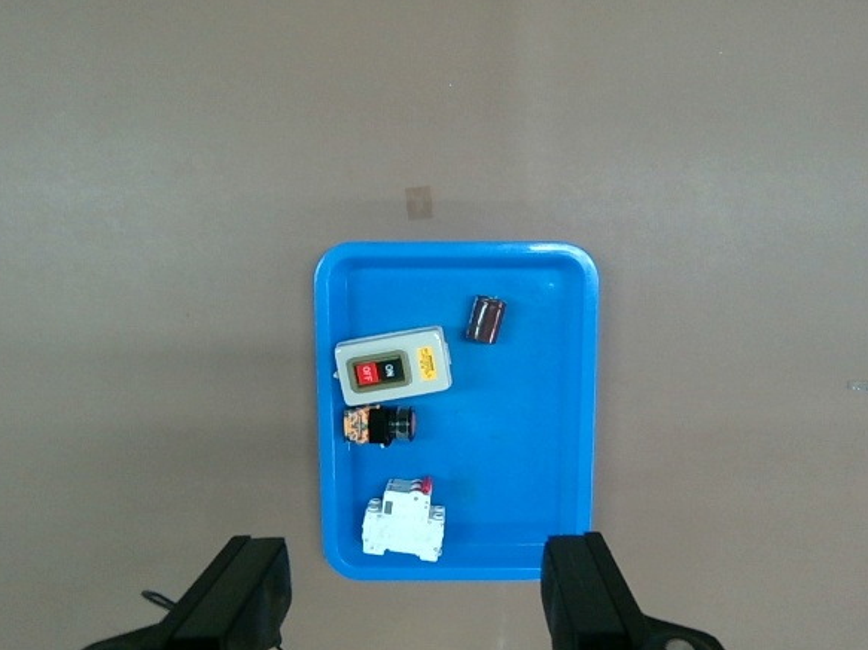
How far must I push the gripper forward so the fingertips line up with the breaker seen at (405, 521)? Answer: 38.0 cm
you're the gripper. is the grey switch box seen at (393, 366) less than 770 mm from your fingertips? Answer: yep
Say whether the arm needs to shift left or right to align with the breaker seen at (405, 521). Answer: left
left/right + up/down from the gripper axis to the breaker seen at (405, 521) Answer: 3.6 cm left and 13.8 cm down
